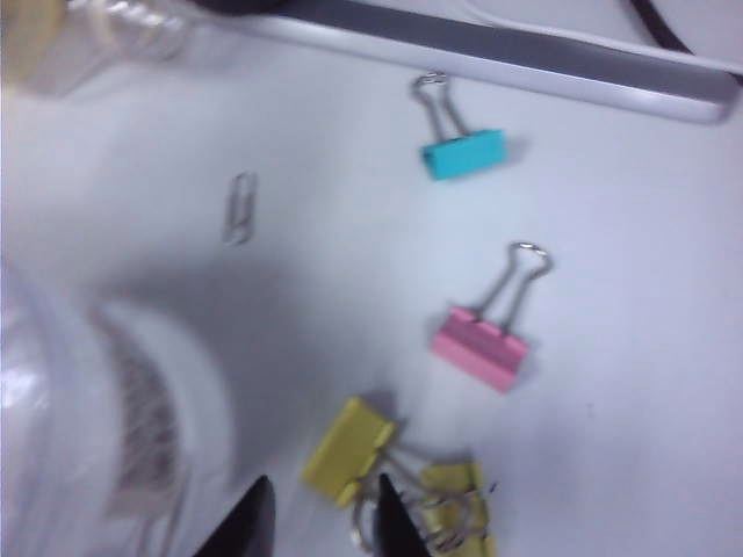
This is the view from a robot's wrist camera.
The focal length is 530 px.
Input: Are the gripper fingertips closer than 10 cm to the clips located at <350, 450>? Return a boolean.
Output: true
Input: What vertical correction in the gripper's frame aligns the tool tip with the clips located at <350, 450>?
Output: 3.7 cm down
